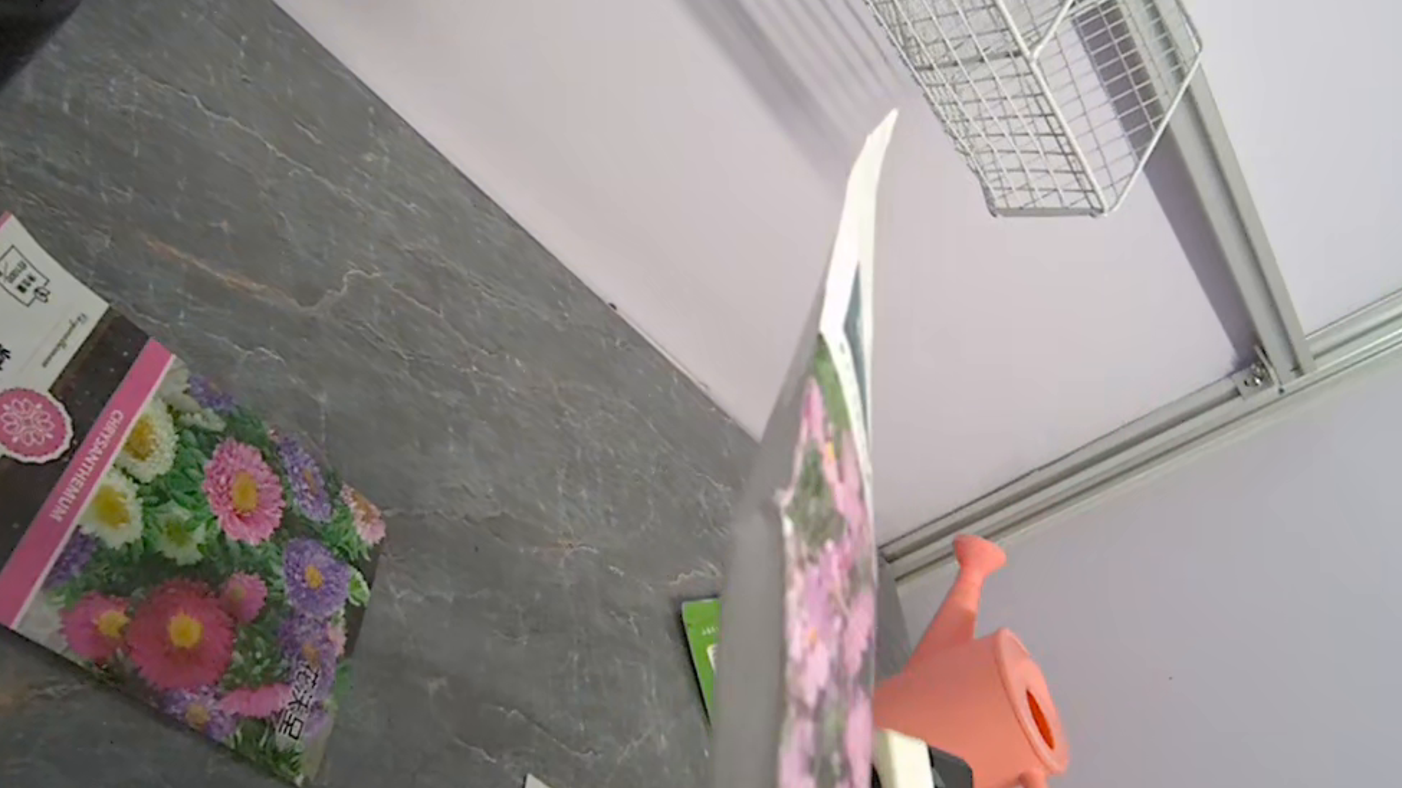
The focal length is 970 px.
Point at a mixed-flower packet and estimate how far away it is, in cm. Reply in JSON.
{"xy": [13, 449], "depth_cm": 29.2}
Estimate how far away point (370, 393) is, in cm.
43.5
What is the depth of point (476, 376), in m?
0.509
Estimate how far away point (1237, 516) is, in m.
0.825
